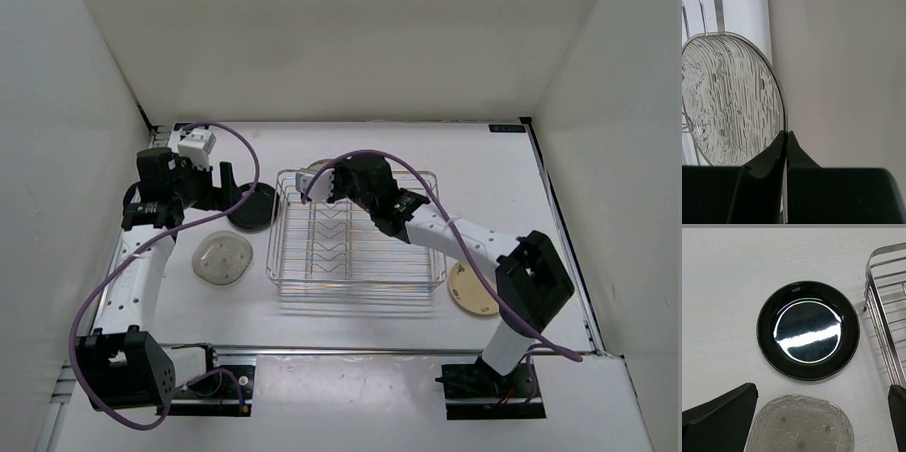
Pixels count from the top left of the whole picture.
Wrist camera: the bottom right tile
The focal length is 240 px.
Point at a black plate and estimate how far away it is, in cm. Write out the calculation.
Pixel: (808, 330)
Opposite edges: (757, 330), (859, 330)
Span in the image = 859 - 757 = 102 px
Real span: about 15.0 cm
Depth = focal length * real span / span in the image = 240 * 15.0 / 102 = 35.3 cm
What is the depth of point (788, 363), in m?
0.348
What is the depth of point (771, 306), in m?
0.351
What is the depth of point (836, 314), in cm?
36.5
